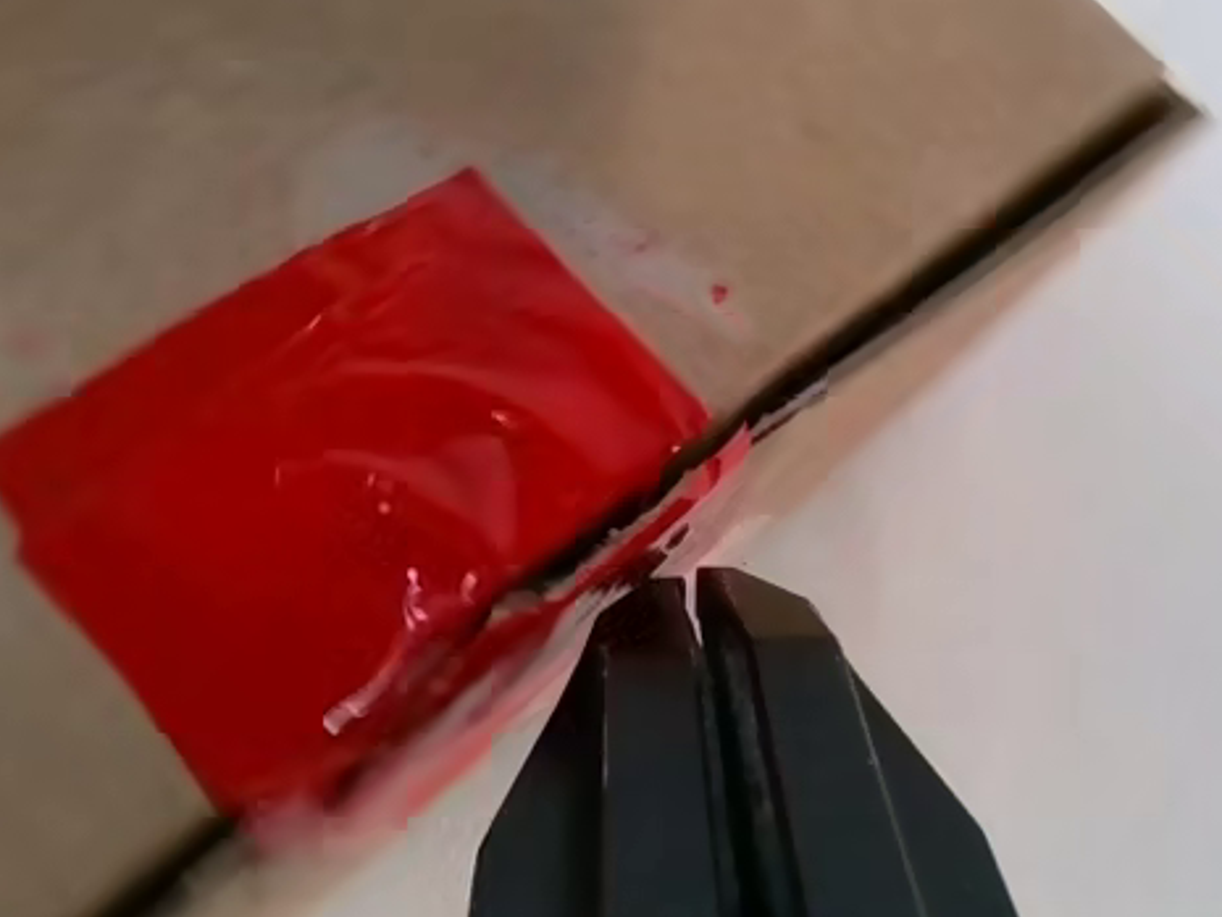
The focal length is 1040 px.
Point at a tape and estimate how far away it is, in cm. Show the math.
Location: (348, 474)
Edges: (112, 663), (584, 286)
Size in pixels = √((584 - 112)² + (663 - 286)²) = 604 px
Actual size ≈ 4.2 cm
Distance from the camera = focal length × actual size / size in pixels = 1040 × 4.2 / 604 = 7.2 cm
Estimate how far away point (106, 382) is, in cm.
7.0
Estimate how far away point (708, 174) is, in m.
0.089
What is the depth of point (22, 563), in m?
0.065
